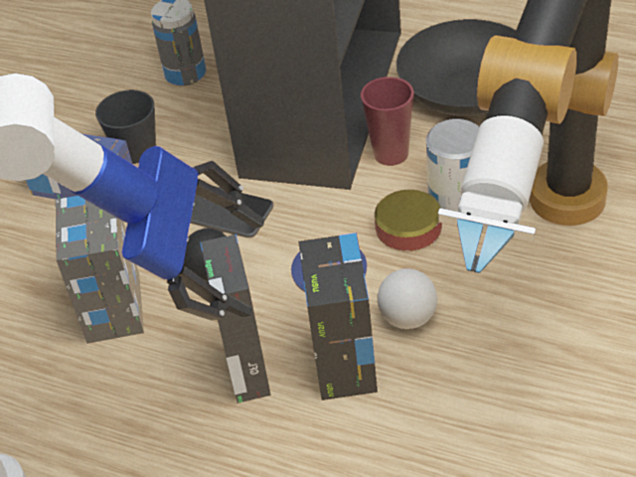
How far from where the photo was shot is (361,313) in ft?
4.072

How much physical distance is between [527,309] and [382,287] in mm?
178

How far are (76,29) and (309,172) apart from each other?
55.5 centimetres

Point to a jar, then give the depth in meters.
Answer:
(178, 42), 1.704 meters

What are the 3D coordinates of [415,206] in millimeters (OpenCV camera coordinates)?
(124, -41, 1495)

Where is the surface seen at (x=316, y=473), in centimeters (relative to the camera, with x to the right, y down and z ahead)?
(-0.2, 25.3, 127.5)

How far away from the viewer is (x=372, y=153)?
63.94 inches

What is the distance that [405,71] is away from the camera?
5.561 feet

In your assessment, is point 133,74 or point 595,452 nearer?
point 595,452

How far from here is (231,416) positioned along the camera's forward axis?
1.338 metres

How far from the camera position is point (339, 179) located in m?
1.568

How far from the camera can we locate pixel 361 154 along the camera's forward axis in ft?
5.313

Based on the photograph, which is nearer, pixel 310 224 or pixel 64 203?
pixel 64 203

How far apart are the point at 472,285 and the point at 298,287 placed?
21.3cm

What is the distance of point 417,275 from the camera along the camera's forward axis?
1.370m

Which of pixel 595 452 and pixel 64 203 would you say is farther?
pixel 64 203

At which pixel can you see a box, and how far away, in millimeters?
[97, 270], 1349 millimeters

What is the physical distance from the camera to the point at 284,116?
1.511m

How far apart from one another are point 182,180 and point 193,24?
0.724m
